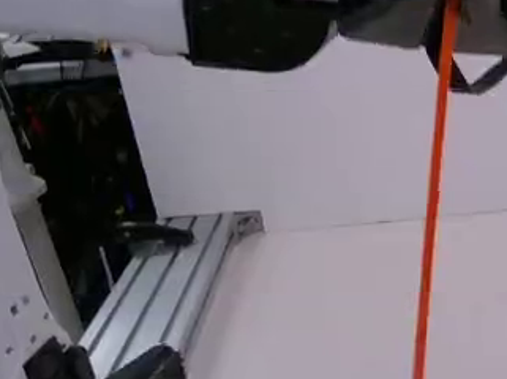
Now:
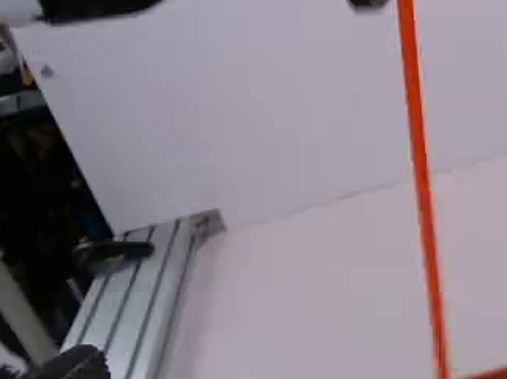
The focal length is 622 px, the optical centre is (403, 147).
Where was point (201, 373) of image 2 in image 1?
[221, 371]
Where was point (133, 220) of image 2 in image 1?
[178, 206]
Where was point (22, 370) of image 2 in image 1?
[69, 343]
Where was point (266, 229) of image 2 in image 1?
[303, 239]
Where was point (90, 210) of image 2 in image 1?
[131, 184]
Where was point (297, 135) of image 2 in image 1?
[350, 153]
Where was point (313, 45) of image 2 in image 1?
[382, 70]
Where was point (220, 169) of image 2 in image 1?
[270, 173]
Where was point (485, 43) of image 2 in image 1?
out of view
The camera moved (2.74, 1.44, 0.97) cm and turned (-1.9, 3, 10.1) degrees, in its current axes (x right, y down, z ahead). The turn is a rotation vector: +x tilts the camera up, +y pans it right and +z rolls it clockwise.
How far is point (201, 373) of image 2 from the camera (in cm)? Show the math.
Match in image 1: (221, 371)
Lens distortion: small
Without the rotation = (221, 371) rotated by (1.9, -3, -10.1) degrees = (228, 382)
Shift in x = 228 - 201 = 27 px
Pixels from centre = 228 - 403 = -175 px
Depth = (focal length · move right - pixels from centre · move ahead) / shift = (622 · 2.74 - (-175) · 0.97) / 27 = (1704.28 - (-169.75)) / 27 = 1874.03 / 27 = 69.4 cm
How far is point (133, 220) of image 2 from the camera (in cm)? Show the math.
Match in image 1: (178, 206)
Lens distortion: small
Without the rotation = (178, 206) rotated by (1.9, -3, -10.1) degrees = (154, 228)
Shift in x = 154 - 133 = 21 px
Pixels from centre = 154 - 403 = -249 px
Depth = (focal length · move right - pixels from centre · move ahead) / shift = (622 · 2.74 - (-249) · 0.97) / 21 = (1704.28 - (-241.53)) / 21 = 1945.81 / 21 = 92.7 cm
